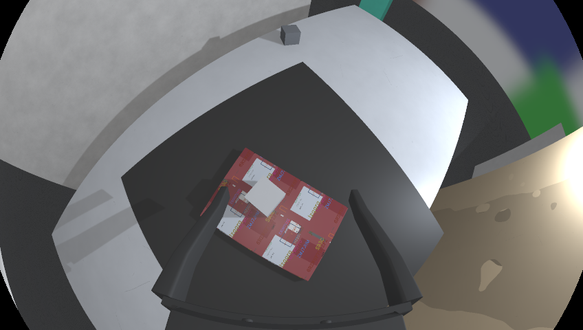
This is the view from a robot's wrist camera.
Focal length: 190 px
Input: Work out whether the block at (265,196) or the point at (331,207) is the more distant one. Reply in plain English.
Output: The point at (331,207) lies farther out.
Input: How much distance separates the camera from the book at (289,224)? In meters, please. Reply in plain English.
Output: I'd say 0.250m.
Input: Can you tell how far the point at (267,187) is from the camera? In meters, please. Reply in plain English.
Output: The point at (267,187) sits about 0.227m away.
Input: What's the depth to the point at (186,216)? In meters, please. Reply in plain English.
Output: 0.247m or so.
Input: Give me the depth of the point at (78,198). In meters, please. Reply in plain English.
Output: It's about 0.218m away.
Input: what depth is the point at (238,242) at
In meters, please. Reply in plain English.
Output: About 0.237m from the camera.
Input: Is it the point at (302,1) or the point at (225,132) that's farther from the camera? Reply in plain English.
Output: That would be the point at (302,1).
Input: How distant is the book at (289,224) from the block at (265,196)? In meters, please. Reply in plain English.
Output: Approximately 0.058m.
